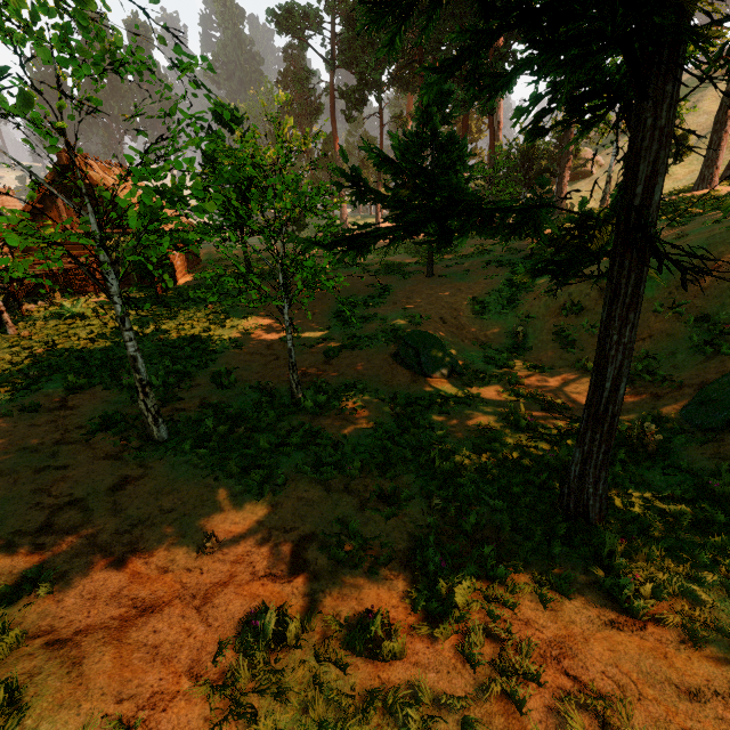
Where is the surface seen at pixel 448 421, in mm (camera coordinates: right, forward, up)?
(1997, 8695, -1345)

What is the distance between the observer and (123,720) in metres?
3.32

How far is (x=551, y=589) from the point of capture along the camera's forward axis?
15.6 feet

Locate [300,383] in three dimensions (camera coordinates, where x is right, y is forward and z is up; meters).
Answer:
(-1.88, 10.62, -0.55)

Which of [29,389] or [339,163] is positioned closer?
[29,389]

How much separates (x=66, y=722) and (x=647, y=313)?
13754 mm

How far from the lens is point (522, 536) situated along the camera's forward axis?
5.62 m

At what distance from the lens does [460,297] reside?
16234 mm

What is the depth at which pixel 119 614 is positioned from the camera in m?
4.40

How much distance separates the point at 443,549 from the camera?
521cm

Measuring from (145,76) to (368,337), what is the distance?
9334cm

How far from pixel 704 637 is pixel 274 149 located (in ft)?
49.9

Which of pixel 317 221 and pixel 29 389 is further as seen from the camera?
pixel 317 221

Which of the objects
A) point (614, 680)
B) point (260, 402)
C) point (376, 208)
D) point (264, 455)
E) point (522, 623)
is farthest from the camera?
point (376, 208)

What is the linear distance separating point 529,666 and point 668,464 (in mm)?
4908

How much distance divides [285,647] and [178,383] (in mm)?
8589

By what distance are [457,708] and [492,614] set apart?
1.13 m

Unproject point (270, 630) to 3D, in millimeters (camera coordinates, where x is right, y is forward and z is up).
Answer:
(-1036, 4020, -2920)

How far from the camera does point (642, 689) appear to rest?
3557 millimetres

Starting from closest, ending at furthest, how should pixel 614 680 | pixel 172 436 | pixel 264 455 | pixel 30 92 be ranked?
pixel 614 680 → pixel 30 92 → pixel 264 455 → pixel 172 436

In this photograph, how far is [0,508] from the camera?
6.28m

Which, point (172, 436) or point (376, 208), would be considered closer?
point (172, 436)

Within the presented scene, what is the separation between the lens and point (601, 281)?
1220cm
